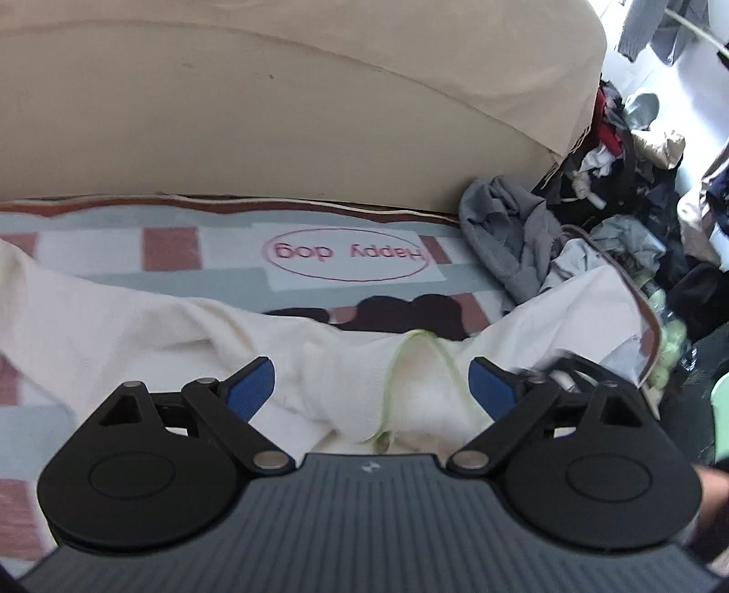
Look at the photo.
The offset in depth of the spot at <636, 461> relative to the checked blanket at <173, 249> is -27.3 centimetres.
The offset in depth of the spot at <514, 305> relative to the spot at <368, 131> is 14.2 centimetres.
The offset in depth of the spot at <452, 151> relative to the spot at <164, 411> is 45.8 centimetres.
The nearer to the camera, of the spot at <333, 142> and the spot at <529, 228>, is the spot at <333, 142>.
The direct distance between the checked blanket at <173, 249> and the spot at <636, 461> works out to 39.3 centimetres.
